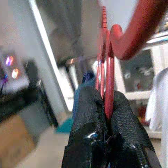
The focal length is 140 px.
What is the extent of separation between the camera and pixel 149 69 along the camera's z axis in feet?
3.262

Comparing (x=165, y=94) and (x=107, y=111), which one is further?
(x=165, y=94)

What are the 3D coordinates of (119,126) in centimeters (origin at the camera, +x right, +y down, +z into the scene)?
(1.5, 1.9, 6.1)

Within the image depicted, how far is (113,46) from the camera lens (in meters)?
0.071

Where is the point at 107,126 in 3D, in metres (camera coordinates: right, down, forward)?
(0.011, 0.019, 0.064)

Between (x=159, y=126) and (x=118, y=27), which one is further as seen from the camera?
(x=159, y=126)

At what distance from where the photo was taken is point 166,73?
0.441 meters

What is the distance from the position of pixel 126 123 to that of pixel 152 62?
100.1 centimetres

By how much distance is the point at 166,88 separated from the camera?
44.7 cm

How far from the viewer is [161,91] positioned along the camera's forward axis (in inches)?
18.51

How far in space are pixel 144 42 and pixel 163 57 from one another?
0.973 m

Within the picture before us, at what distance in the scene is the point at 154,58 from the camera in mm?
914

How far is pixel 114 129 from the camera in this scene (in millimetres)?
62

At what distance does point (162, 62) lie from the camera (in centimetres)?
90.4

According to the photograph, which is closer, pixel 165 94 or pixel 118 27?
pixel 118 27

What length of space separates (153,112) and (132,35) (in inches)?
21.21

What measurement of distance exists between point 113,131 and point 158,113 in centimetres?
52.4
